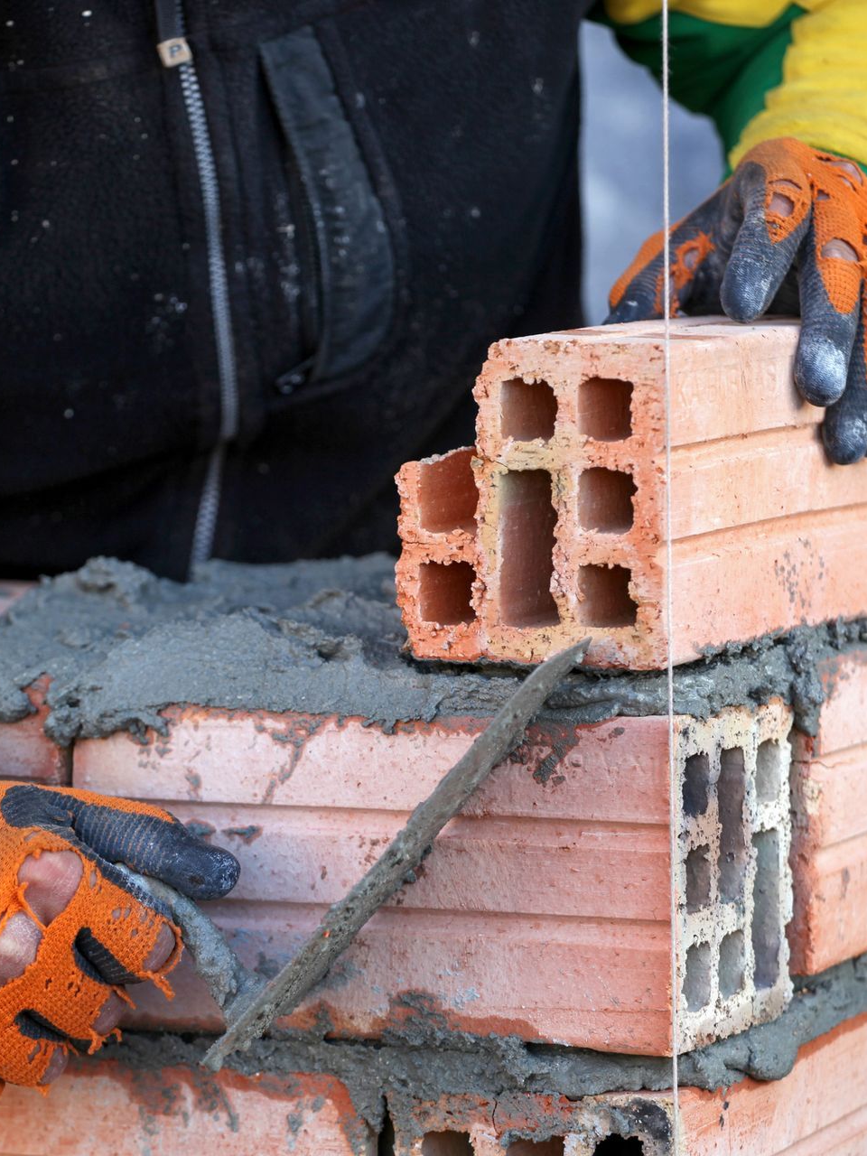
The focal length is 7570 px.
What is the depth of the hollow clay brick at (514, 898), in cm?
284.5
